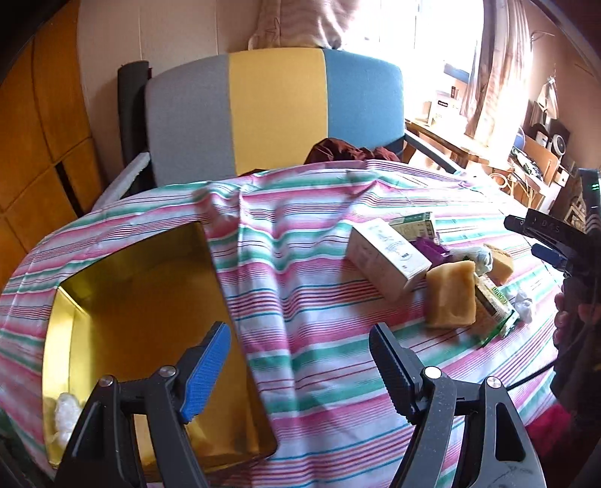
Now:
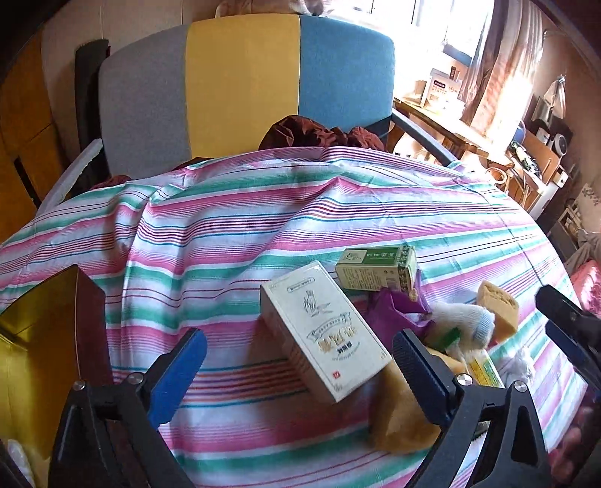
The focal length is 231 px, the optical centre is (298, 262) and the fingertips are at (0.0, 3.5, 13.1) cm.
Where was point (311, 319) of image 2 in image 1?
[384, 242]
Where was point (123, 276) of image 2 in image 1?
[236, 234]
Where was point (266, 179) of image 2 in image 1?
[329, 180]
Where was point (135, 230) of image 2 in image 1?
[236, 207]
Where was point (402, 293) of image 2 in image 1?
[429, 239]
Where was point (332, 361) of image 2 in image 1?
[400, 261]
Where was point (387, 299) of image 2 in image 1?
[421, 242]
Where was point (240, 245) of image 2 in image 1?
[320, 219]
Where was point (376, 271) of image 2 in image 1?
[412, 225]
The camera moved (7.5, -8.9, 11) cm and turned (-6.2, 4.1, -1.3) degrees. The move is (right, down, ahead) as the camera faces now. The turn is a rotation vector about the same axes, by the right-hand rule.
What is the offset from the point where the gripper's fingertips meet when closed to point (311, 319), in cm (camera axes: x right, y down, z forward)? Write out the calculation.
Match in image 1: (384, 242)
Lens distortion: small
Without the rotation = (384, 242) rotated by (6.2, -4.1, 1.3) degrees = (367, 219)
Shift in y = 219 - 319 = -100 px
Pixels from centre = 219 - 262 = -43 px
Depth = (focal length * move down - pixels from centre * move ahead) / shift = (231 * (-8.9) - (-43) * 11) / (-100) = (-2055.9 - (-473)) / (-100) = -1582.9 / (-100) = 15.8 cm
Right of the camera = (x - centre x) * depth / focal length = (311 - 298) * 15.8 / 231 = 0.9 cm
Down from the camera = (y - centre y) * depth / focal length = (319 - 262) * 15.8 / 231 = 3.9 cm
From the fingertips = (right, down, depth) - fingertips = (0.9, 3.9, 15.8) - (0.0, 3.5, 13.1) = (0.9, 0.4, 2.7) cm
Between the fingers? no
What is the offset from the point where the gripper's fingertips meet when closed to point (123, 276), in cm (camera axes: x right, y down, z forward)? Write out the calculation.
Match in image 1: (236, 234)
Lens distortion: too large to triangulate
Depth by eye ~ 18.8 cm
Right of the camera ~ -18.0 cm
Down from the camera ~ 1.4 cm
From the fingertips = (right, down, depth) - fingertips = (-18.0, 1.4, 18.8) - (0.0, 3.5, 13.1) = (-18.0, -2.1, 5.7) cm
Between the fingers? no
